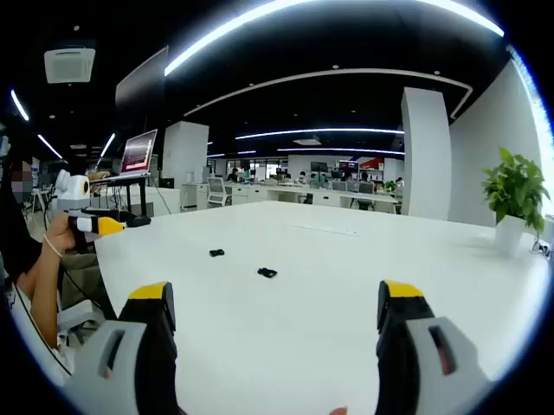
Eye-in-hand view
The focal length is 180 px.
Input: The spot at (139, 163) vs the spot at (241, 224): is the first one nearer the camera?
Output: nope
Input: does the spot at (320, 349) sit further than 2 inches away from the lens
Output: yep
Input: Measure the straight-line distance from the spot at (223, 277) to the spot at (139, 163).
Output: 36.4 inches
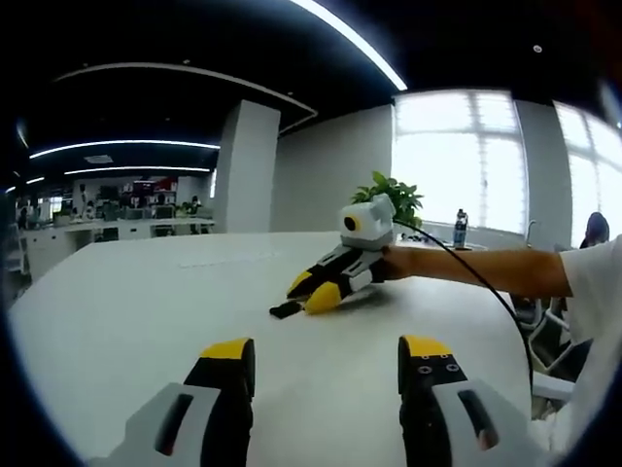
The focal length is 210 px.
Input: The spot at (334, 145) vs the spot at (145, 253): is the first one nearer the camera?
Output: nope
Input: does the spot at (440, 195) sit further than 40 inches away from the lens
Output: yep
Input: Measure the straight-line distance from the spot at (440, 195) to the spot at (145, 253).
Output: 101.2 inches
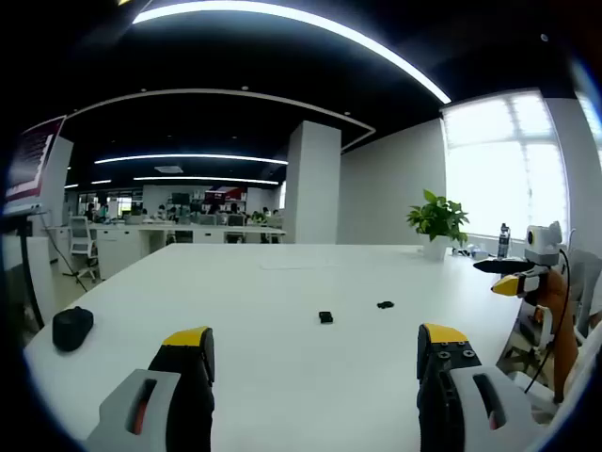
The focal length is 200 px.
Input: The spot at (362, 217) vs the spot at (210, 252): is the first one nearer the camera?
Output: nope
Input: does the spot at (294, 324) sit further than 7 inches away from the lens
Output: yep
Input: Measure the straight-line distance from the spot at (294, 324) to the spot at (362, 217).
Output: 143.8 inches
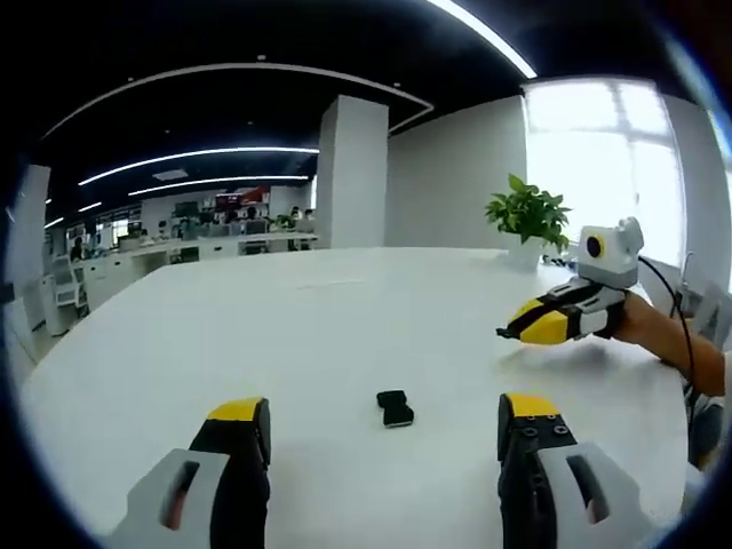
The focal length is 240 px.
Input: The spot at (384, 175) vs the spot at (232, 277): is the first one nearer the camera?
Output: nope
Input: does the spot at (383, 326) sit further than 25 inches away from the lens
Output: nope
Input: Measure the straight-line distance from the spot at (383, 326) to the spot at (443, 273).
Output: 13.7 inches
